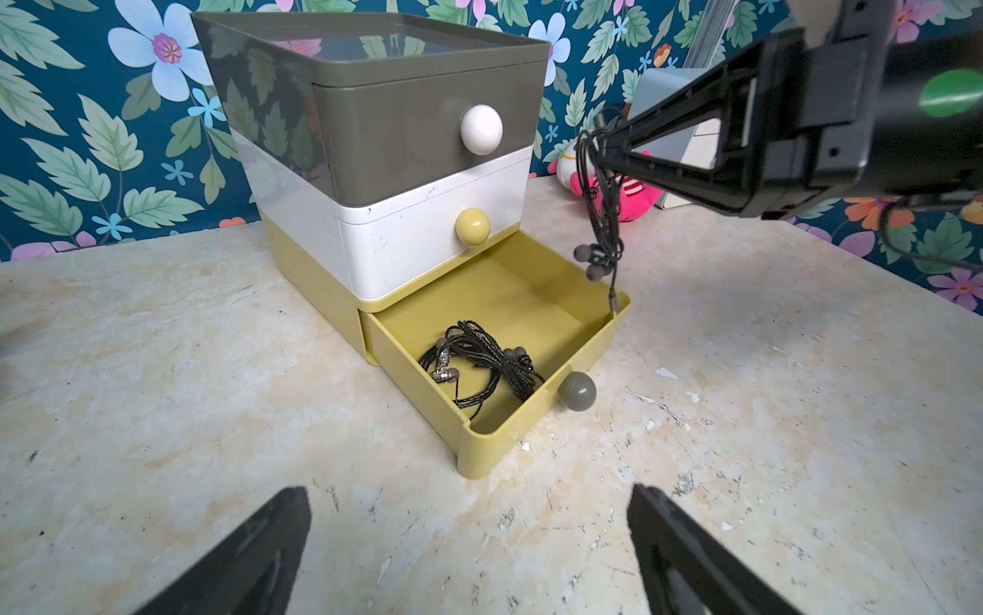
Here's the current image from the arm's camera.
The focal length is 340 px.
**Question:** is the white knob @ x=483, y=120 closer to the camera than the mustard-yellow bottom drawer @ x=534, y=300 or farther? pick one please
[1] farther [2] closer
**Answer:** [2] closer

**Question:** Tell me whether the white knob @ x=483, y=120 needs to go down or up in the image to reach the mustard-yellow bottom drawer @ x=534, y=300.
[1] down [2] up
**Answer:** [1] down

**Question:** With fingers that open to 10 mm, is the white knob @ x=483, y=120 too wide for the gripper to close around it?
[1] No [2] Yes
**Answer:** [2] Yes

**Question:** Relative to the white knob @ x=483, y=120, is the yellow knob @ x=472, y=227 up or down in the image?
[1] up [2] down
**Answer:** [2] down

